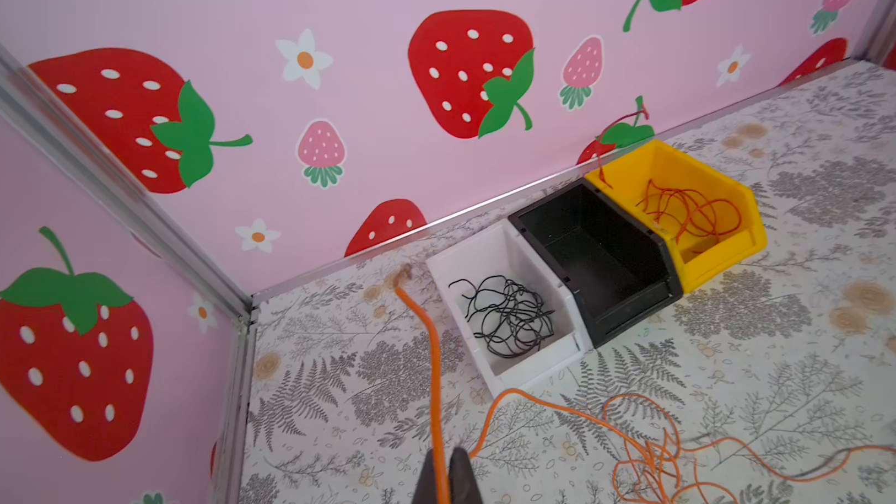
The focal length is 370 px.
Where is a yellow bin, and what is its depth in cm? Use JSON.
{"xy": [657, 164], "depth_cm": 52.5}
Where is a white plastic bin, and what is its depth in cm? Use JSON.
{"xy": [491, 253], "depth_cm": 50.1}
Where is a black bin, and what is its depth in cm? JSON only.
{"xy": [609, 258], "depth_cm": 50.3}
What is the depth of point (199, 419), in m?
0.496
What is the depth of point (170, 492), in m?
0.420
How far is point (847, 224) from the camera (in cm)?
45.5
